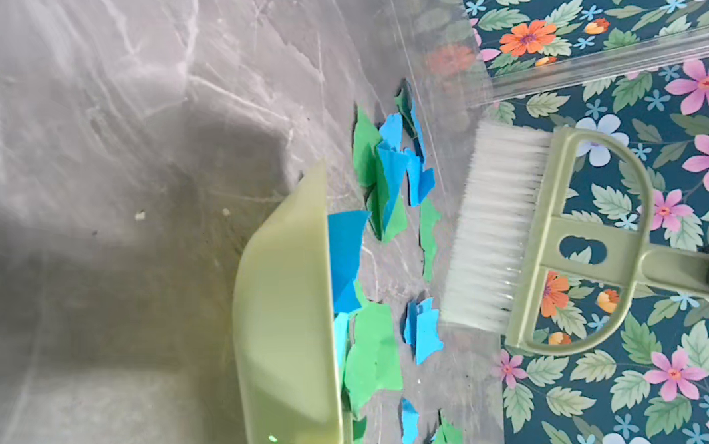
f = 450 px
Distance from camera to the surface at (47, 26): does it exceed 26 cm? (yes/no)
No.
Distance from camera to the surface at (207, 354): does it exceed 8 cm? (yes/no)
Yes.
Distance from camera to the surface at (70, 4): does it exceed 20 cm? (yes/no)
No.
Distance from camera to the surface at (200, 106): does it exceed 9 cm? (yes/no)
Yes.
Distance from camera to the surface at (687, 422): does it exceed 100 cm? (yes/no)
No.
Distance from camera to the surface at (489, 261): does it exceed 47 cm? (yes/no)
No.
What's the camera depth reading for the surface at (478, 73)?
73.4 cm.
